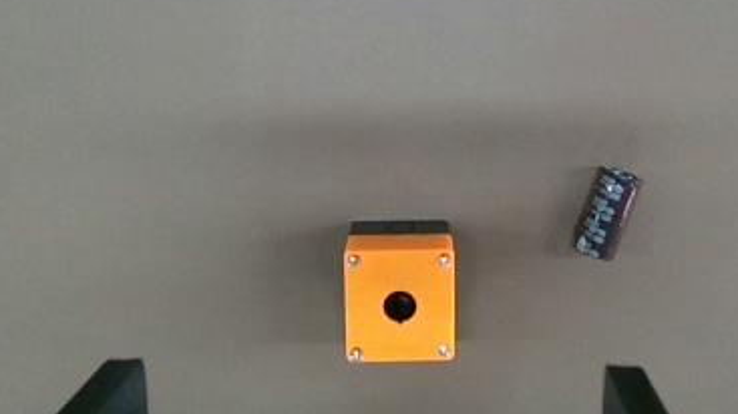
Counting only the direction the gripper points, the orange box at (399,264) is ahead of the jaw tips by 33.4 centimeters.
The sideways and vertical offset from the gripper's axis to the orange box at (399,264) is 0.8 centimeters to the left and 8.5 centimeters down.
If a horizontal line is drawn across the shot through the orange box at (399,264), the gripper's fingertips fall below it.
